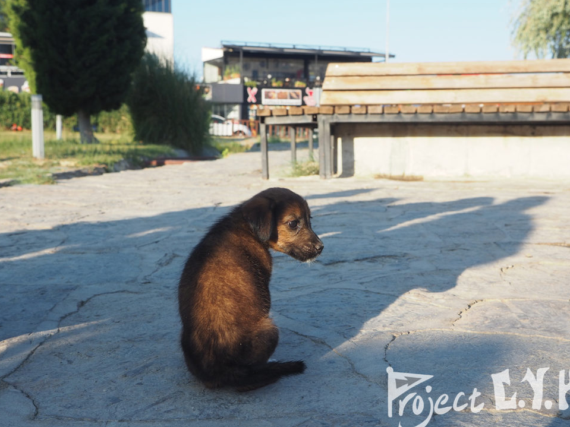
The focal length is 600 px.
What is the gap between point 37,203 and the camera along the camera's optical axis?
25.5 ft

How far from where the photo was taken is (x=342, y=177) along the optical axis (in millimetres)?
10410

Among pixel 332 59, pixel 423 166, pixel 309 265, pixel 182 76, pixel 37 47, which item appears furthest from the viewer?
pixel 332 59

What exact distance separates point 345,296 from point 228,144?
20099mm

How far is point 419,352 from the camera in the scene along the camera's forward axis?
2846 millimetres

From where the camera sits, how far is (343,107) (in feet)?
31.6

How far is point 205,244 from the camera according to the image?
279 cm

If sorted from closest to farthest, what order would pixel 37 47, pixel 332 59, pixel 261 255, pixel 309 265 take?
pixel 261 255 → pixel 309 265 → pixel 37 47 → pixel 332 59

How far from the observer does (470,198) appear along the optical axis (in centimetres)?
798

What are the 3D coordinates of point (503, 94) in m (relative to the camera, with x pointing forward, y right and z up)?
(10.02, 3.65, 1.98)

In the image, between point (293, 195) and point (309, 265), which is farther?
point (309, 265)

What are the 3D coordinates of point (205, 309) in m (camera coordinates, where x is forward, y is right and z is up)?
(2.52, -0.33, -0.40)

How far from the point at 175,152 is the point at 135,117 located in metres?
3.28

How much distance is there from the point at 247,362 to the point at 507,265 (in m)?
2.80

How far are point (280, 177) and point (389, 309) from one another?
291 inches

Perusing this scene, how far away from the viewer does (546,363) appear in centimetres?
267

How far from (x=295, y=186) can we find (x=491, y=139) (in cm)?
338

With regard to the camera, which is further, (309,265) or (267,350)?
(309,265)

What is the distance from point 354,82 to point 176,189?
3.72 m

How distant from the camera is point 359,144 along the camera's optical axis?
1035cm

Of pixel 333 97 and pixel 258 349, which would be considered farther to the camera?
pixel 333 97

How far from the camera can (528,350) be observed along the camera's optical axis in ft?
9.33

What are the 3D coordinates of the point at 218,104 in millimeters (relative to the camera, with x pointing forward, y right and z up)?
(21793, -2414, 3945)
